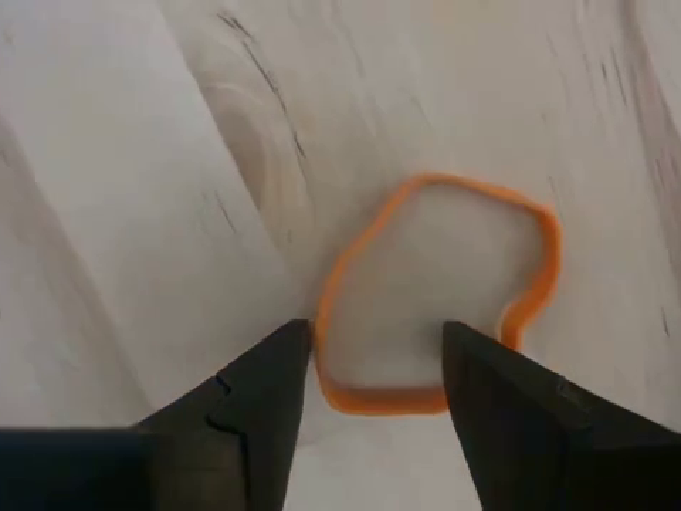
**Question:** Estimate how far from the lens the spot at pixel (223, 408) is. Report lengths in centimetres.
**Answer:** approx. 6.4 cm

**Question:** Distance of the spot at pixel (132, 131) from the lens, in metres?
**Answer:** approx. 0.103 m

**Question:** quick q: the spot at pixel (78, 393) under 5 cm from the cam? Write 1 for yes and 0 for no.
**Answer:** 0

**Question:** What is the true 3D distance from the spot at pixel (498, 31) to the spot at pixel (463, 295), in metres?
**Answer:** approx. 0.059 m

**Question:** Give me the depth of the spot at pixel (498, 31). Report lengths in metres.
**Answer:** approx. 0.099 m

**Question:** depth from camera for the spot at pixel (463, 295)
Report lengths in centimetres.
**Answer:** approx. 10.9 cm

